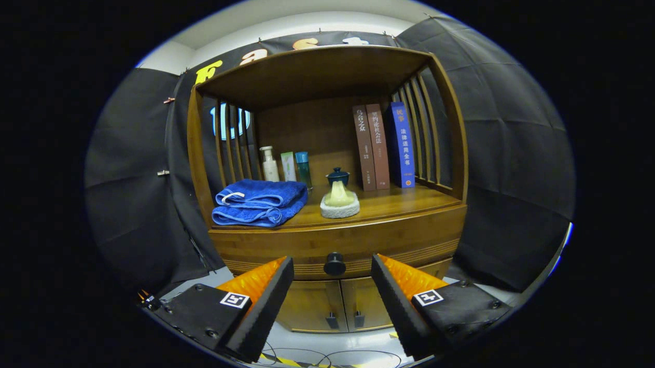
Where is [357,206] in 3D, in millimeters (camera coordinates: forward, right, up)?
(297, 54, -46)

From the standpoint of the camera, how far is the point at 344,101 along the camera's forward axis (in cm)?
56.1

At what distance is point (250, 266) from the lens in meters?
0.294

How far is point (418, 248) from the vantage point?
26.1cm

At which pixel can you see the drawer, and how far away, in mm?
(307,245), 271 mm

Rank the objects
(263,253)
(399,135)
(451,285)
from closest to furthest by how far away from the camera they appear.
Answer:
1. (451,285)
2. (263,253)
3. (399,135)

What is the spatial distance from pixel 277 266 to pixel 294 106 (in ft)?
2.024

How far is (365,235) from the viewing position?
260 millimetres

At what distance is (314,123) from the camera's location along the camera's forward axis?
581mm

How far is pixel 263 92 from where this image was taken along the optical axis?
0.403 metres

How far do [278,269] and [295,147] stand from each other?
1.787 ft

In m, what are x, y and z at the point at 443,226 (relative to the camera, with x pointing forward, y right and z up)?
(0.251, 0.213, -0.088)

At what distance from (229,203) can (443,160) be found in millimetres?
996

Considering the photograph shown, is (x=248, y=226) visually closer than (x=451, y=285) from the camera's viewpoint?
No

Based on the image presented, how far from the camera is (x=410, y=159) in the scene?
0.407 meters

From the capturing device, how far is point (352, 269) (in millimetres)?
274

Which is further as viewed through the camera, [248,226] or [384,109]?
[384,109]

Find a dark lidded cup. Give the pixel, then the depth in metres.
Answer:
[338,177], 0.488 metres

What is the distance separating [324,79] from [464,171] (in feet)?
1.415
